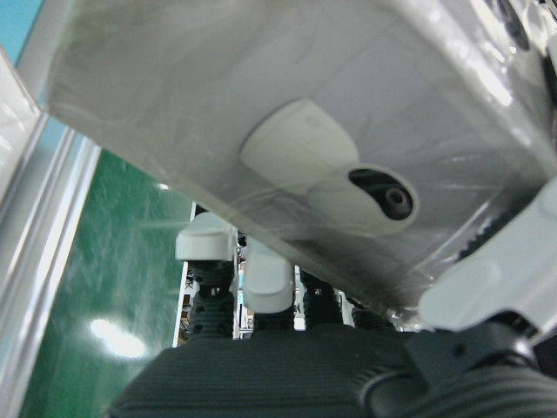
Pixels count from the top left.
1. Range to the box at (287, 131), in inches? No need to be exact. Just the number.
4
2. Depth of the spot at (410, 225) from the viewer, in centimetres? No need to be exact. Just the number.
10
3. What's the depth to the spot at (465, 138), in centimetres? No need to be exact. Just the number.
9
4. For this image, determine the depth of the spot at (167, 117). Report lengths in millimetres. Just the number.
96
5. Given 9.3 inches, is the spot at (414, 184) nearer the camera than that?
yes
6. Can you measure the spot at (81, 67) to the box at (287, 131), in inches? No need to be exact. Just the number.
2
